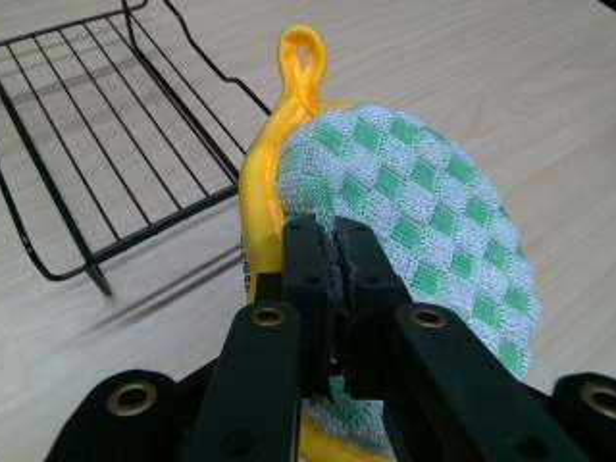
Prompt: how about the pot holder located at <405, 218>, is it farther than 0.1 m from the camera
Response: yes

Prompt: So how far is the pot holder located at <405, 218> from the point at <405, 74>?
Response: 0.277 m

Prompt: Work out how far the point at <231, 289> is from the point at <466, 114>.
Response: 0.247 m

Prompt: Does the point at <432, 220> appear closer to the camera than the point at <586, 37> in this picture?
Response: yes

